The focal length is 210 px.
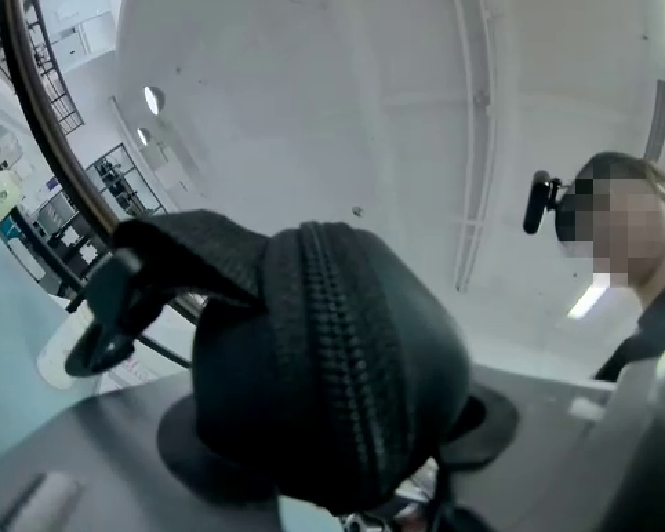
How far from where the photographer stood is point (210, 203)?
20.870ft

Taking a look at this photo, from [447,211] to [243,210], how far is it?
5.244m

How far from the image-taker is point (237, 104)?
3.054m

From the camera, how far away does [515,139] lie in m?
1.391

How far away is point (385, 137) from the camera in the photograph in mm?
2330

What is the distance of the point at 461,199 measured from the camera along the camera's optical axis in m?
2.330

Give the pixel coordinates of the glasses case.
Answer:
(322,353)

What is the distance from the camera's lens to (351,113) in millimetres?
2321

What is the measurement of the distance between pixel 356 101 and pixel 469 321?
3.671 meters

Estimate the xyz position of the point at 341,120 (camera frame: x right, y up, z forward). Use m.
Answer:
(0.109, 2.008, 2.475)

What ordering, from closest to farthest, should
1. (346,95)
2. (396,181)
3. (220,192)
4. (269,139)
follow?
(346,95)
(396,181)
(269,139)
(220,192)

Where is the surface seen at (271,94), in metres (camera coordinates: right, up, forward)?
(-1.019, 2.737, 2.652)

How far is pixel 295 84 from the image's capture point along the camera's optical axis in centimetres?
235.3

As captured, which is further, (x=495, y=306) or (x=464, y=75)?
(x=495, y=306)

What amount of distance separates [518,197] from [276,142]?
388.4 cm

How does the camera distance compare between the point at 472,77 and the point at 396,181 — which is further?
the point at 396,181

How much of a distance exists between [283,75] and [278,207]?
2.959 meters

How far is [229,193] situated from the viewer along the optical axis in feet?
17.671
